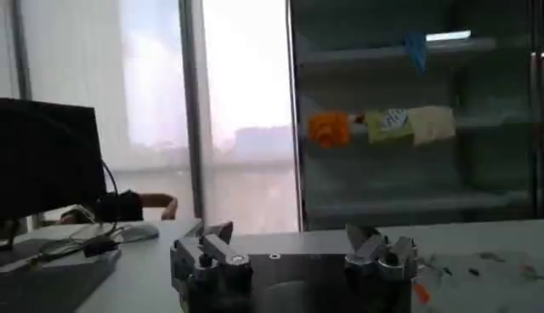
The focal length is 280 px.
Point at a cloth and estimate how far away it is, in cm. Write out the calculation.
Position in the image: (431, 120)
Edges: (411, 127), (453, 118)
Size in the image = √((453 − 411)² + (127 − 118)²) = 43 px
Physical size ≈ 19.1 cm
Depth = focal length × physical size / size in the image = 280 × 19.1 / 43 = 124.4 cm
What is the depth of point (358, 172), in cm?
162.9
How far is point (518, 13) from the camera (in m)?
1.14
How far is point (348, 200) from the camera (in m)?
1.36
